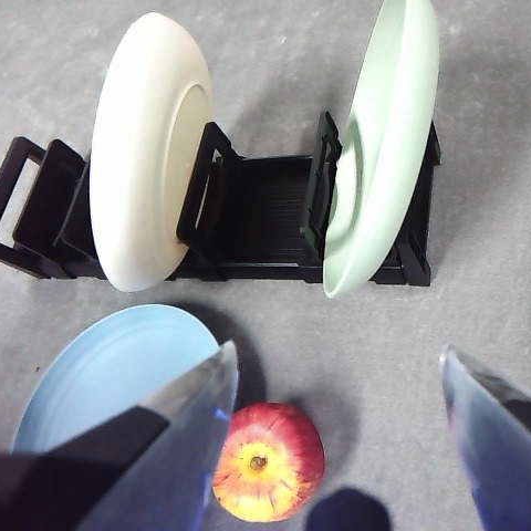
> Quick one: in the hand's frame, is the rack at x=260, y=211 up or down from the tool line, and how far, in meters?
down 0.044
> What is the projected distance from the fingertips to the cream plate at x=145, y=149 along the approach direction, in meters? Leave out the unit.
0.189
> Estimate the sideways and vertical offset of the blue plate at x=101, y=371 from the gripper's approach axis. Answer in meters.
left 0.203, then down 0.166
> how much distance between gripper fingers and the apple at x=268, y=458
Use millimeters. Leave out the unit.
198
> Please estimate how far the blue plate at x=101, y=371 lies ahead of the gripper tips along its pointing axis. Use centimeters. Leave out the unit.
25.8
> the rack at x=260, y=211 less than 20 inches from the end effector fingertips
yes
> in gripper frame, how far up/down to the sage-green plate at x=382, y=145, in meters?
up 0.041
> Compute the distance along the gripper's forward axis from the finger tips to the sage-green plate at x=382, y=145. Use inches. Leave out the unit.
4.9
